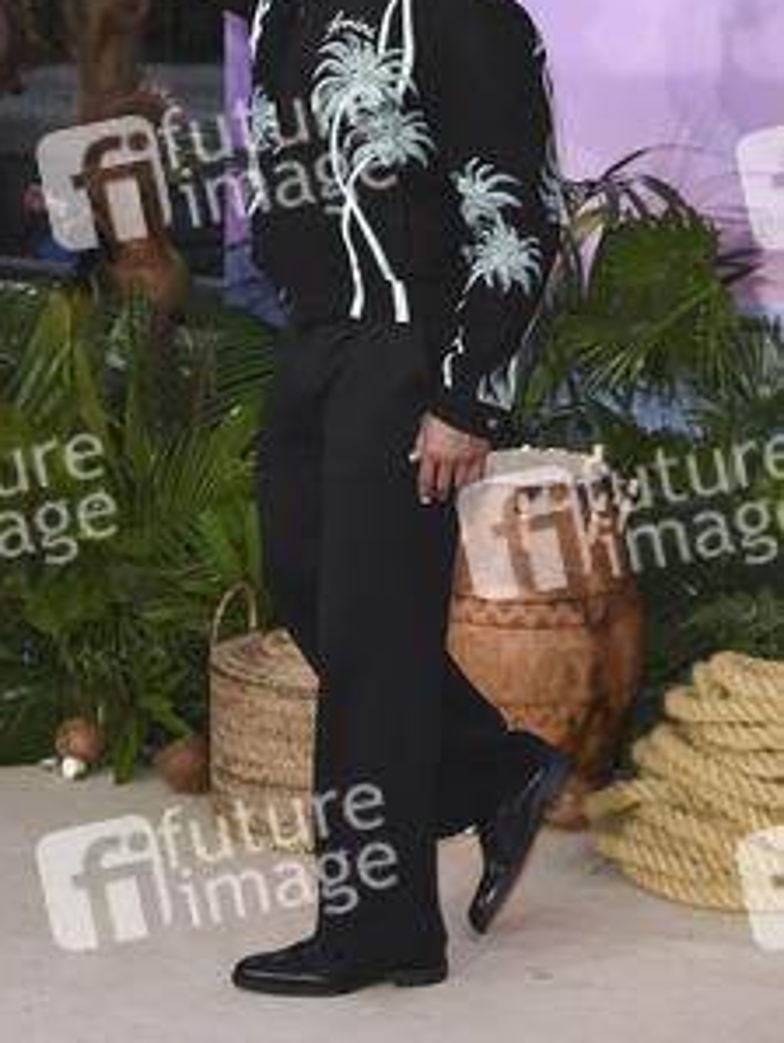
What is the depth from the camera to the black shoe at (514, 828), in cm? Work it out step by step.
Edge pixels: (554, 746), (470, 924)
Physical size parallel to the image plane ≈ 31.1 cm
Size in pixels = sqrt((554 - 470)^2 + (924 - 746)^2) = 197 px
Focal length ≈ 3310 px
Distance = focal length * physical size / size in pixels = 3310 * 31.1 / 197 = 522.5 cm
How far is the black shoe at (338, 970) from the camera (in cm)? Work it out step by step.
Edge pixels: (234, 966), (447, 964)
Physical size parallel to the image plane ≈ 32.4 cm
Size in pixels = sqrt((447 - 234)^2 + (966 - 964)^2) = 213 px
Distance = focal length * physical size / size in pixels = 3310 * 32.4 / 213 = 503.5 cm
